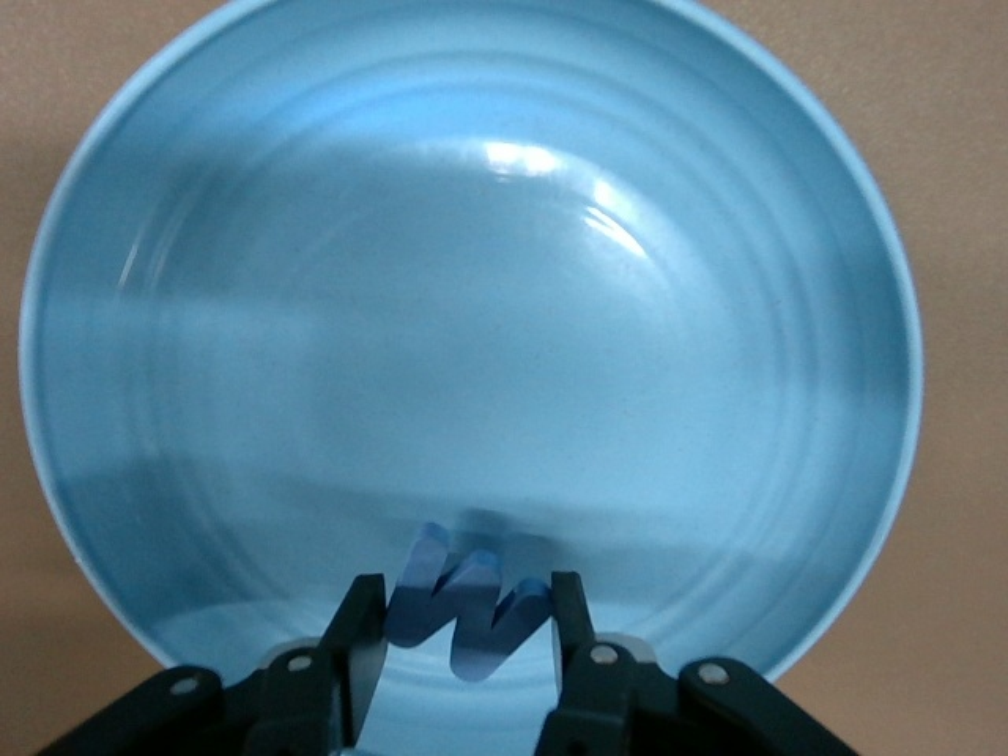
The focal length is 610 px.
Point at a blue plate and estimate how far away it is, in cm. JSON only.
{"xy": [473, 282], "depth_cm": 14.4}
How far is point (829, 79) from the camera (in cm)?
13.1
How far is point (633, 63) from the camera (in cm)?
12.1
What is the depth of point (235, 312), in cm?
14.5
